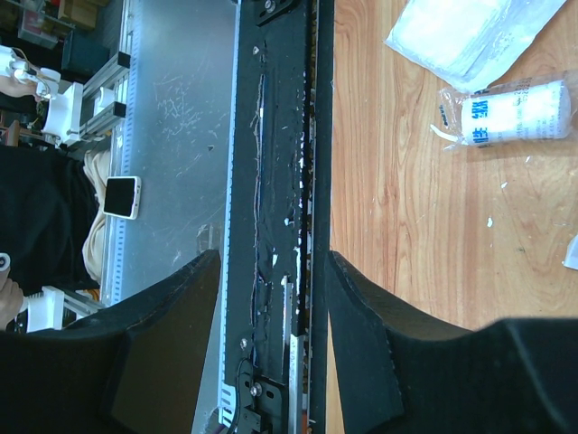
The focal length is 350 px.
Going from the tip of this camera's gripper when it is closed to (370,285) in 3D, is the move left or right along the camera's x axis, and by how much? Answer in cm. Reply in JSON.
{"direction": "right", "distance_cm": 3.2}

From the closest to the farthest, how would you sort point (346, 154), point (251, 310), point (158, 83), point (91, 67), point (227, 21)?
point (346, 154), point (251, 310), point (227, 21), point (158, 83), point (91, 67)

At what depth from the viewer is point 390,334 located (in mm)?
67

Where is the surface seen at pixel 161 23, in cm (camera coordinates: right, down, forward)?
(-23.4, -35.8, 65.2)

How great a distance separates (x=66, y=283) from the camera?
995 millimetres

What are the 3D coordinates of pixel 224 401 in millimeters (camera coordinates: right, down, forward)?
(-75, 227, 423)

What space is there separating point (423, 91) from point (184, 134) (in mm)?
377

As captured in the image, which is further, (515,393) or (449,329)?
(449,329)

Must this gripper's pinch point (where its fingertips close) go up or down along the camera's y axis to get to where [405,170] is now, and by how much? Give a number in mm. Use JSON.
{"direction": "up", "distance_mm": 56}

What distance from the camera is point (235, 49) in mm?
469

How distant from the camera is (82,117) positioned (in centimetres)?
91.0

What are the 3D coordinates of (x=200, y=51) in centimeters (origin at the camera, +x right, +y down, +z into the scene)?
(-13.3, -24.9, 53.6)

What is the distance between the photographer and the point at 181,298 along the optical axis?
9.9 centimetres

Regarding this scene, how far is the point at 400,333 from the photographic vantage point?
0.216ft

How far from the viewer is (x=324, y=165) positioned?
0.363 meters

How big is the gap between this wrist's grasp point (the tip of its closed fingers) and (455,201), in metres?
0.171

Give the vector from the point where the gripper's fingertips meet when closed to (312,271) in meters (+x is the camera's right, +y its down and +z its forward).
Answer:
(0.033, 0.038, 0.210)

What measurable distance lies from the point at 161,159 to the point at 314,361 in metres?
0.421

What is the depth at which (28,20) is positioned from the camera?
4024 mm

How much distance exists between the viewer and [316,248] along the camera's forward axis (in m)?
0.359

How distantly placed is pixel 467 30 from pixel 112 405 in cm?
29.5

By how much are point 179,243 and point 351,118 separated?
32.6 cm

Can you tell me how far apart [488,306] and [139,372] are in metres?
0.235

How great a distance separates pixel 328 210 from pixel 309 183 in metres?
0.039

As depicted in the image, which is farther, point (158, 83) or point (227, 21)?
point (158, 83)

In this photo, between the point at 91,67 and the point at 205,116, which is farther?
the point at 91,67

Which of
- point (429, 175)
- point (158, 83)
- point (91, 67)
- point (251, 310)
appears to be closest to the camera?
point (429, 175)
